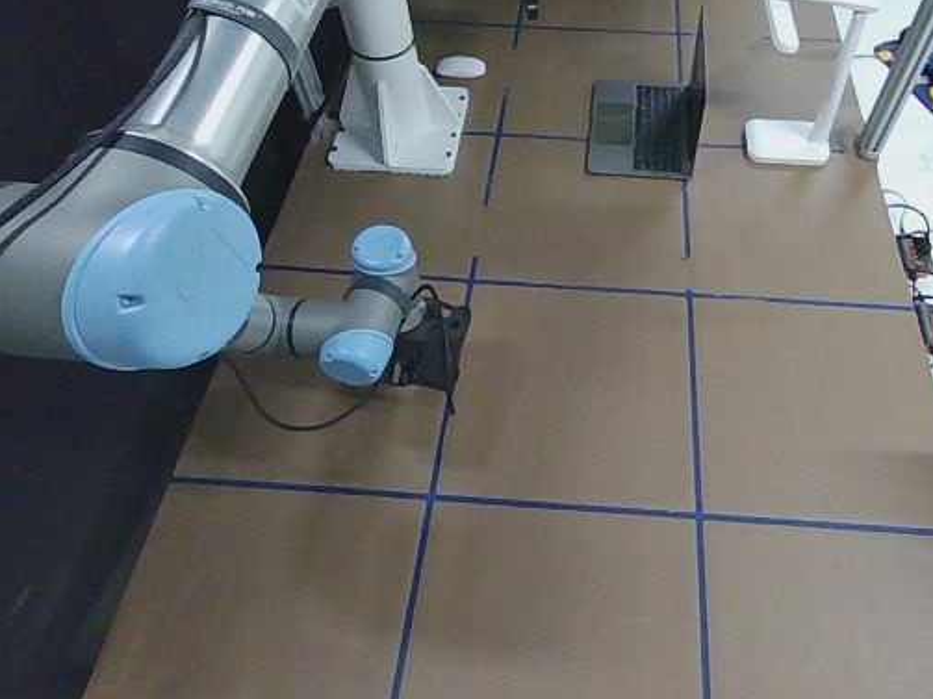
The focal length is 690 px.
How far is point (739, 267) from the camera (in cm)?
127.5
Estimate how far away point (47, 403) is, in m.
0.892
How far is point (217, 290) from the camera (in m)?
0.454
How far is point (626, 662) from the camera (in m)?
0.898
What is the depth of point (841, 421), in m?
1.095
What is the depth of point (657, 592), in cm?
94.8
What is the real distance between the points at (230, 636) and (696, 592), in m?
0.631
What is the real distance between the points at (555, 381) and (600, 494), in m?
0.202
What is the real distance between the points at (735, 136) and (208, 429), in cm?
116.3
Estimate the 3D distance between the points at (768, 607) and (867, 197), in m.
0.838
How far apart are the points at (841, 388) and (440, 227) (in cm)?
77.8
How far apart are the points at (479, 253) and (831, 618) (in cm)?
82.7
